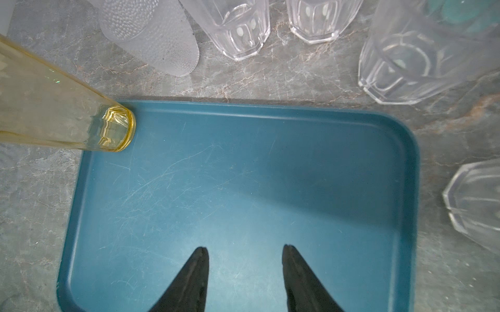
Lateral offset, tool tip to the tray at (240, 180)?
left 0.2cm
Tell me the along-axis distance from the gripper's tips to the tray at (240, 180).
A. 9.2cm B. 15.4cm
A
